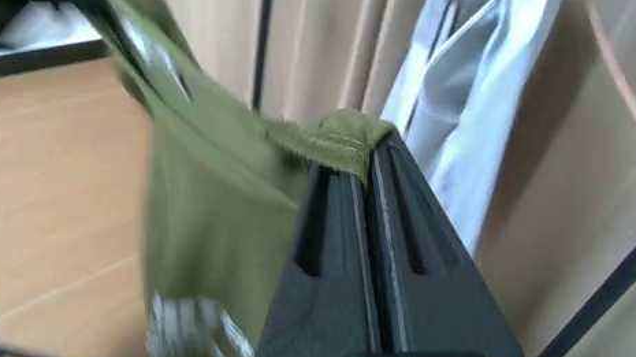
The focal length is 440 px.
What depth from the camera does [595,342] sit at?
0.767 metres

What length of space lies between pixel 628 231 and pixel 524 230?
0.556 feet

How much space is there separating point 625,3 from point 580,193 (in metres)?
0.289

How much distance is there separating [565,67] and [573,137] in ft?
0.356

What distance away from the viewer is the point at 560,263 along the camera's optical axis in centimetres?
76.2

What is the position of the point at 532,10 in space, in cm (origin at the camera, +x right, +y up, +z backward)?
(21.3, 16.7, -42.4)

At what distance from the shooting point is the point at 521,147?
2.399ft

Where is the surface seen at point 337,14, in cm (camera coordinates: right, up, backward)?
(3.8, 32.4, -85.9)

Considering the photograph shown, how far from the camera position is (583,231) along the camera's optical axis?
2.336ft

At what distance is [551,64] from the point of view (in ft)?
2.111

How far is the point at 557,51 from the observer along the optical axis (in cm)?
62.9

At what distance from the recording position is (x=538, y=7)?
0.420m

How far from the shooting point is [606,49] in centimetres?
58.6

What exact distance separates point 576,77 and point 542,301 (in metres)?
0.427

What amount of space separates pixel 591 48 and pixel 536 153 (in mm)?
187

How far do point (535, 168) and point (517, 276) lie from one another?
9.40 inches

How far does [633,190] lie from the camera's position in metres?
0.626

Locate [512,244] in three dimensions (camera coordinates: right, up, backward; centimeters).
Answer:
(36.4, -12.3, -82.6)
